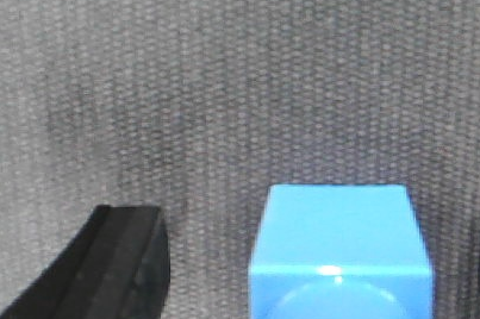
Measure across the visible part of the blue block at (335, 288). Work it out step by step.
Physical size ~ 2.9 cm
Opposite edges: (250, 288), (431, 288)
Size in pixels = 431 - 250 = 181 px
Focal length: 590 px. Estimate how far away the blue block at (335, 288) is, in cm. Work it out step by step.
Distance = focal length * physical size / size in pixels = 590 * 2.9 / 181 = 9.5 cm
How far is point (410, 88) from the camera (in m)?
0.125
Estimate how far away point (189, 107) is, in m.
0.125
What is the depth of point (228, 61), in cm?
12.2
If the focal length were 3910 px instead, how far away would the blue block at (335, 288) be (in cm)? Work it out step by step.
Distance = focal length * physical size / size in pixels = 3910 * 2.9 / 181 = 62.6 cm
